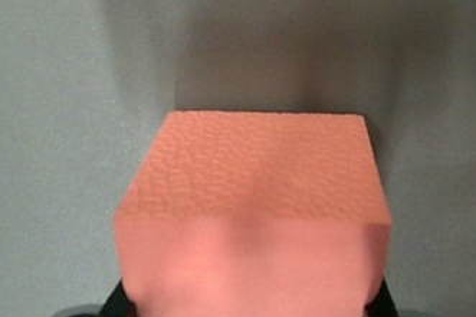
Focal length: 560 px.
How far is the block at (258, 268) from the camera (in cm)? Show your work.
Real span ≈ 5.7 cm
Endpoints: (121, 268), (383, 268)
Apparent span = 383 − 121 = 262 px
Depth = focal length × real span / apparent span = 560 × 5.7 / 262 = 12.2 cm
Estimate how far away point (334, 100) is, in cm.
17.5
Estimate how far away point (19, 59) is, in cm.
16.8
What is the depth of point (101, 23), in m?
0.166
